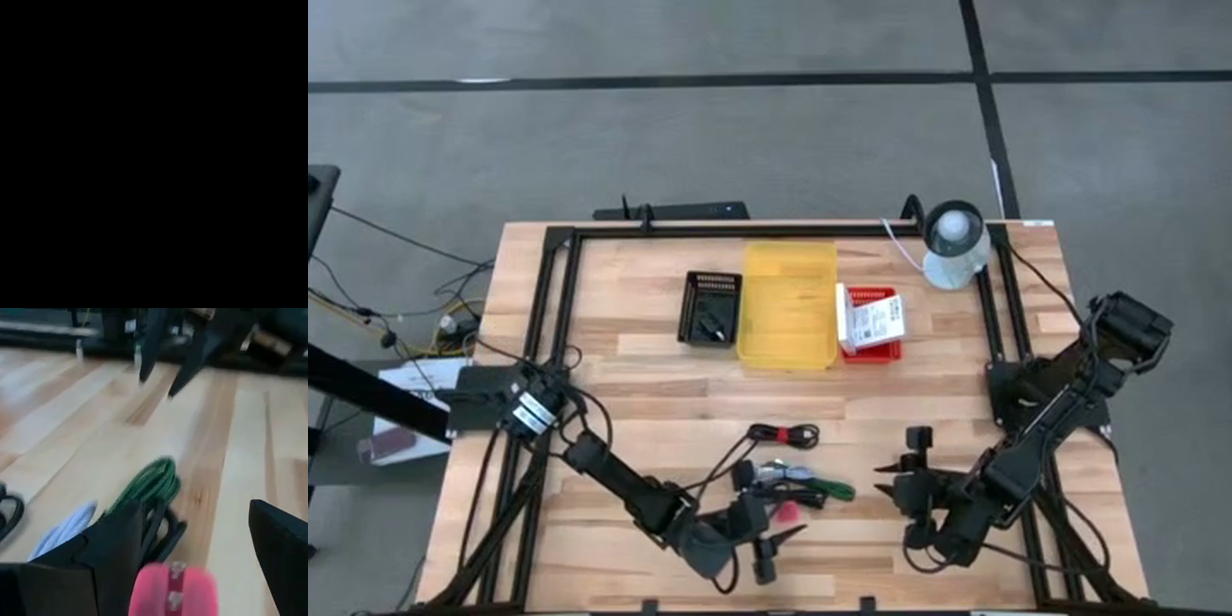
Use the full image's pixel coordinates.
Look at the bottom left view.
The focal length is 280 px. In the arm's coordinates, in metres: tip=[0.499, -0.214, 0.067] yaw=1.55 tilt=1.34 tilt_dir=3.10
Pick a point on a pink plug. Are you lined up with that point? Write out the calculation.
Pink plug: at (173, 593)
Where the gripper would land if it went straight down: (182, 605)
Offset right in the image ≈ -0.009 m
Offset up in the image ≈ -0.018 m (measured in the arm's xy plane; from this camera angle, the point appears above the landing spot)
Image right, in the arm's axes = (cos(yaw), sin(yaw)) = (cos(1.55), sin(1.55)) = (0.021, 1.000)
Image up, in the arm's axes = (-sin(yaw), cos(yaw)) = (-1.000, 0.021)
Move = offset right × image right + offset up × image up = -0.009 × (0.021, 1.000) + (-0.018) × (-1.000, 0.021) = (0.018, -0.009) m
New position = tip + move = (0.499, -0.214) + (0.018, -0.009) = (0.517, -0.223) m
Length of the move = √(0.018² + (-0.009)²) = 0.02012 m
Lined up (within 0.02 m)? 0.02012 ≥ 0.02, so no
